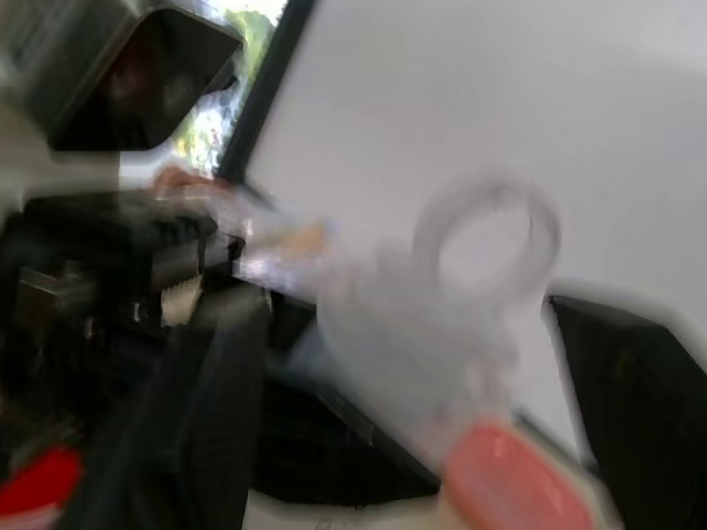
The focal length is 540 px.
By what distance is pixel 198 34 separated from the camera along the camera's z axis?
10.6 centimetres

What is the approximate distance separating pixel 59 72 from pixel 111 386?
0.06 metres

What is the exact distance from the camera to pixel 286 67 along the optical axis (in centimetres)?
87.8

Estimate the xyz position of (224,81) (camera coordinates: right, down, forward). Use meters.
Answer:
(-0.029, -0.042, 0.124)

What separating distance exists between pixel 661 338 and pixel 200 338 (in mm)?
65

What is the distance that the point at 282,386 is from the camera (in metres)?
0.11

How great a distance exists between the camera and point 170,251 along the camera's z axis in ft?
0.41

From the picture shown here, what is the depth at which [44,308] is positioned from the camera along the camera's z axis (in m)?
0.10

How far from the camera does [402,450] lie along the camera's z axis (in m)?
0.10

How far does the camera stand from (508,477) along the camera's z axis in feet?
1.48

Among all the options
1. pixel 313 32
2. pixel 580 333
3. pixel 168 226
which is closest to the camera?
pixel 580 333

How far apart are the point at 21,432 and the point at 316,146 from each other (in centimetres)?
78.9

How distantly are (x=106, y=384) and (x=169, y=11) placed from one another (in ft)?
0.24

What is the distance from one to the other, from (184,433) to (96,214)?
6.9 centimetres

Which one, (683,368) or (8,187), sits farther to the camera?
(8,187)

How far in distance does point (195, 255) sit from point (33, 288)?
0.135ft

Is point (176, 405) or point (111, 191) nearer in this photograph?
point (176, 405)

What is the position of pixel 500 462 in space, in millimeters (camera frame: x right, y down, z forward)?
(128, 171, 462)

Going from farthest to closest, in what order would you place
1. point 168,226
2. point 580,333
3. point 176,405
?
point 168,226, point 580,333, point 176,405

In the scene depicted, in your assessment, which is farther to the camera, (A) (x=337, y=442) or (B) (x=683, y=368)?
(A) (x=337, y=442)

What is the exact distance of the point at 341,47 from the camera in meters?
0.82

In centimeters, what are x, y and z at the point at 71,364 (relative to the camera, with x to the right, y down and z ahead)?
(-5.6, 2.0, 10.6)

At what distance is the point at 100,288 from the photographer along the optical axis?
0.11 metres
